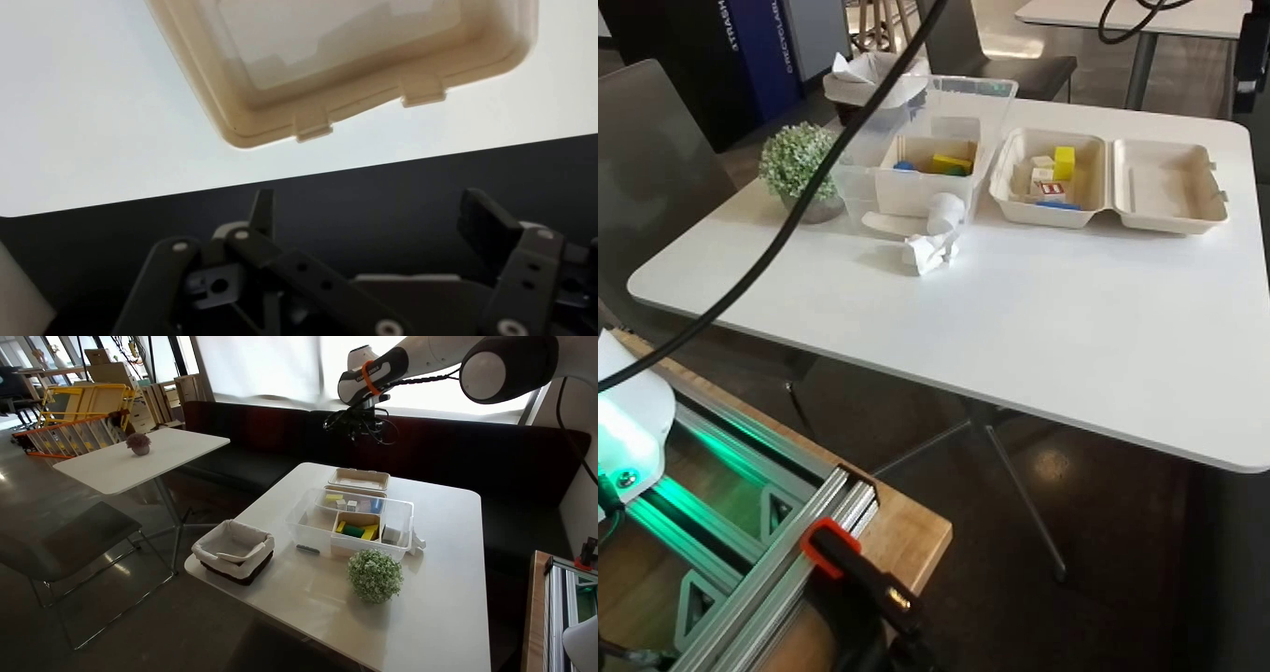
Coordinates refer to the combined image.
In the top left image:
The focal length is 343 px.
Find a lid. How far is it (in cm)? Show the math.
Location: (336, 37)
Opposite edges: (184, 74), (502, 74)
Span in the image = 502 − 184 = 318 px
True span ≈ 21.9 cm
Depth = focal length × true span ÷ span in the image = 343 × 21.9 ÷ 318 = 23.6 cm
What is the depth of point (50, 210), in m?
0.37
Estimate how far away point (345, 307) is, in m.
0.07
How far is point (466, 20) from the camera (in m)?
0.25
